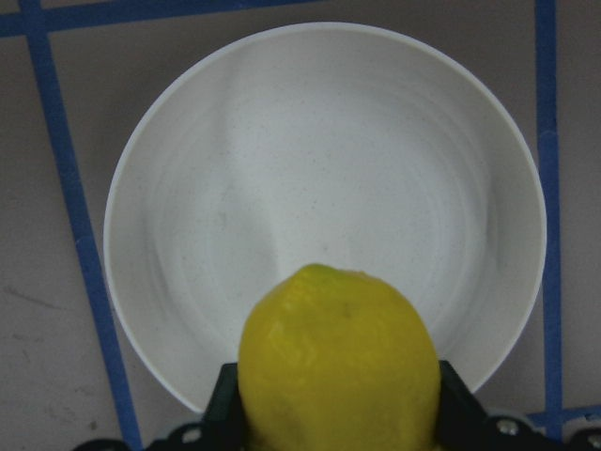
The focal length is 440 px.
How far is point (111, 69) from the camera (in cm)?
20.1
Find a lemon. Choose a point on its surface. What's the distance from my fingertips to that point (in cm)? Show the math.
Where the fingertips would meet: pixel (334, 384), depth ≈ 16.0 cm
Lemon: pixel (339, 373), depth ≈ 12.3 cm
Ahead = object depth - fingertip depth = 12.3 - 16.0 = -3.7 cm
Right of the fingertips ≈ -0.2 cm
Down from the fingertips ≈ -1.7 cm
Distance = √(ahead² + right² + down²) = √((-3.7)² + (-0.2)² + (-1.7)²) = 4.1 cm
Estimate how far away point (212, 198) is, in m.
0.210
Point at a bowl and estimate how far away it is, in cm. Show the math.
Pixel: (336, 145)
Opposite edges: (104, 228), (541, 194)
Size in the image = √((541 - 104)² + (228 - 194)²) = 438 px
Actual size ≈ 19.1 cm
Distance from the camera = focal length × actual size / size in the image = 440 × 19.1 / 438 = 19.2 cm
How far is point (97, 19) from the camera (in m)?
0.197
